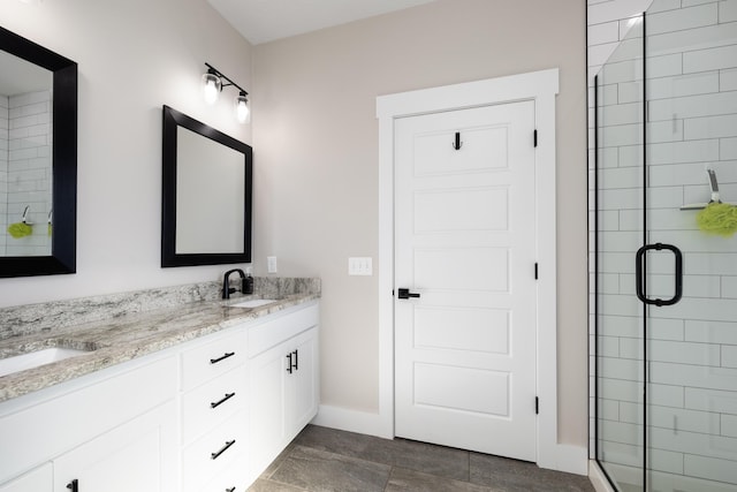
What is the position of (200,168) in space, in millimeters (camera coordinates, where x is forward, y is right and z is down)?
(2025, -1038, -478)

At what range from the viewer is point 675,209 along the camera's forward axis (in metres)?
1.30

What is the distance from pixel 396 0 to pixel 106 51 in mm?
1651

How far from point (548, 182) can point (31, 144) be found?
2.41 m

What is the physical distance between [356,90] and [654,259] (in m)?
1.94

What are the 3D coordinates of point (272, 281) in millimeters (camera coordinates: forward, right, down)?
(2398, -706, 262)

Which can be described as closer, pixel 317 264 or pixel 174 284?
pixel 174 284

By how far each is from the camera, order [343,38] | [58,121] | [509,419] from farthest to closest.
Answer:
[343,38] > [509,419] > [58,121]

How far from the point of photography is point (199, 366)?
132cm

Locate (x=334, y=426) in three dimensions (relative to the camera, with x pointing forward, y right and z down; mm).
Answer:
(2277, -237, 1260)

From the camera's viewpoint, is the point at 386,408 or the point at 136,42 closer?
the point at 136,42

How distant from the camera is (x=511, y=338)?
1955 mm

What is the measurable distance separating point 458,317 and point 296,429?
122cm

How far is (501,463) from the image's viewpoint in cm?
190

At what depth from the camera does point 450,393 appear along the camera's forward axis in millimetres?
2070

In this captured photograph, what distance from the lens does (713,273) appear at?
1.20m

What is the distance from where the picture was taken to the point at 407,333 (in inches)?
85.3

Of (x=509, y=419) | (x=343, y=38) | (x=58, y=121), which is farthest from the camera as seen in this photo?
(x=343, y=38)

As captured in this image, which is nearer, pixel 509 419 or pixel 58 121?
pixel 58 121

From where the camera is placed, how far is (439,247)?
2.10 meters

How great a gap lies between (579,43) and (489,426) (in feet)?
7.52

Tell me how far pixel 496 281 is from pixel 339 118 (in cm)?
152

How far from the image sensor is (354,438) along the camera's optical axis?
2.15m
